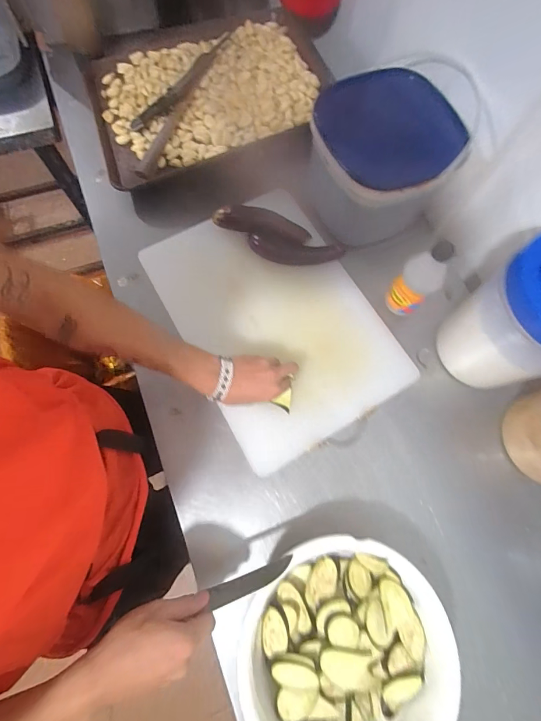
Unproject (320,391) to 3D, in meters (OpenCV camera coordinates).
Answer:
(0.082, 0.046, 0.590)

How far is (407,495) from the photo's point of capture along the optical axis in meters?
0.58

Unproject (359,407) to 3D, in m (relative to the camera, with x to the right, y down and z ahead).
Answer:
(0.141, 0.071, 0.583)

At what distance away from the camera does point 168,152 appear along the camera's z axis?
0.65 m

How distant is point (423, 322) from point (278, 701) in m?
0.61

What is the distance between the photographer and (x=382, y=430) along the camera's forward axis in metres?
0.59

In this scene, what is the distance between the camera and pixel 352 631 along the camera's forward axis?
0.47m

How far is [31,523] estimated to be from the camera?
292mm

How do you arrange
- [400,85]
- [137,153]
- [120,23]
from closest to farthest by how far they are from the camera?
[400,85] < [137,153] < [120,23]

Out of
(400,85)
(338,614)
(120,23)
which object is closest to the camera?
(338,614)

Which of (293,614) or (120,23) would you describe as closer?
(293,614)

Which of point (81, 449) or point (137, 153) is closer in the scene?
point (81, 449)

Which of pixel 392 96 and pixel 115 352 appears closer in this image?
pixel 115 352

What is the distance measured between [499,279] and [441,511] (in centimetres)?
35.9

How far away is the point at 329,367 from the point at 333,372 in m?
0.01

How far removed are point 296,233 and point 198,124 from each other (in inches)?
11.35

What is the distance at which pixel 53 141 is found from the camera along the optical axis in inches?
28.85

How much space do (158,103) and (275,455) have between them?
2.226 ft

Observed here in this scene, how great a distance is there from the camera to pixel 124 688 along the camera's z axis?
14.01 inches

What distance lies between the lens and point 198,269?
63.0cm

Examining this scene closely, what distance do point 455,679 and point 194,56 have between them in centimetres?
108.4

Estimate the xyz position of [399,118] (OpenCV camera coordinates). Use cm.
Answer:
(21.8, -41.0, 58.5)

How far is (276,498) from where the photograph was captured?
565 mm
